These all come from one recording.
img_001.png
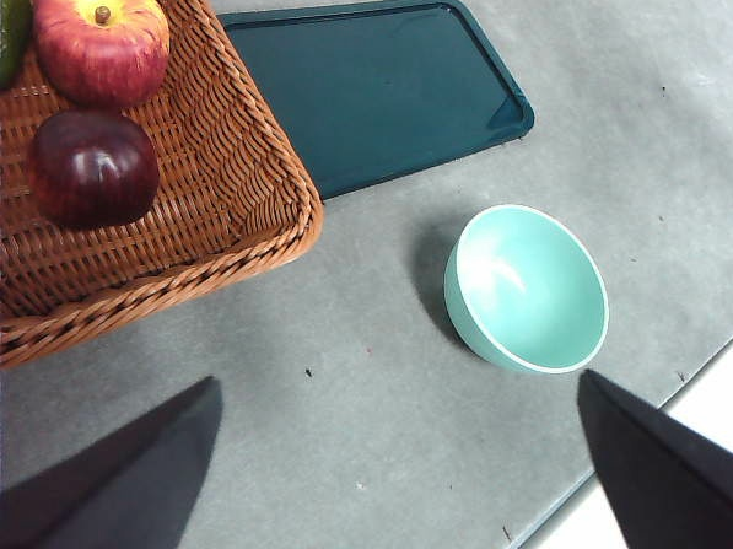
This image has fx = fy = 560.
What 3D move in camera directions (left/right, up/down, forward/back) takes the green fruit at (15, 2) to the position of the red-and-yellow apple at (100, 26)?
right by 4.8 cm; down by 1.5 cm; back by 0.2 cm
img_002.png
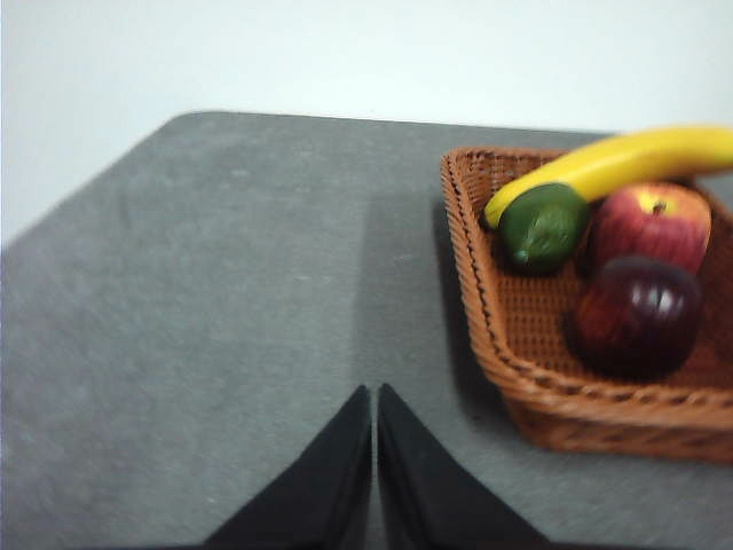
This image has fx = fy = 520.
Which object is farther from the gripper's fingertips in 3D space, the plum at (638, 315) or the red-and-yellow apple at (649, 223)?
the red-and-yellow apple
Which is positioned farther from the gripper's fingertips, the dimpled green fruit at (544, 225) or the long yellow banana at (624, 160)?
the long yellow banana
